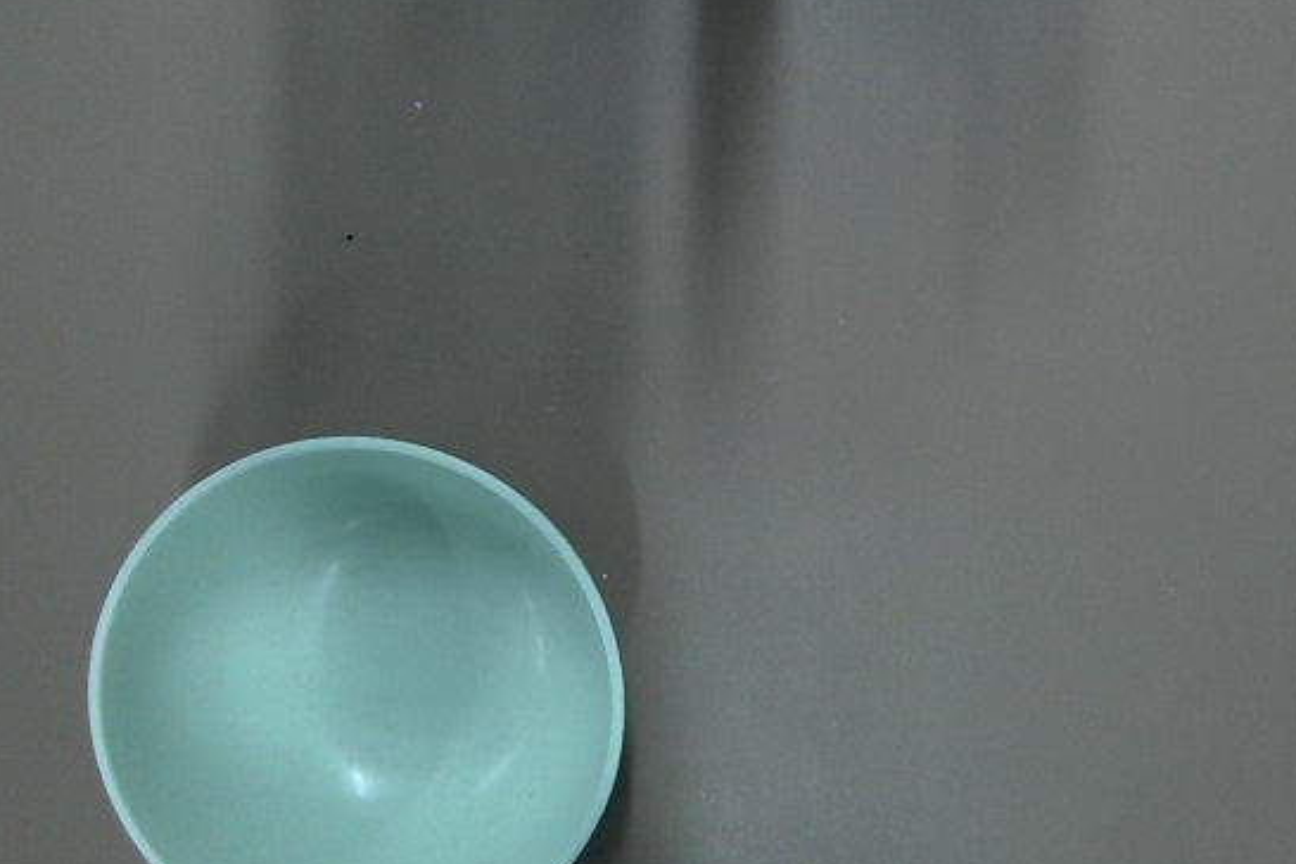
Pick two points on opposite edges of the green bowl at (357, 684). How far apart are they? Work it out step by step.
True size ≈ 13.5 cm
Edge pixels: (89, 700), (623, 700)
Size in pixels = 623 − 89 = 534 px
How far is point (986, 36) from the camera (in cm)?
32.0
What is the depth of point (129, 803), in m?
0.28
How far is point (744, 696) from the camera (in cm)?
33.3
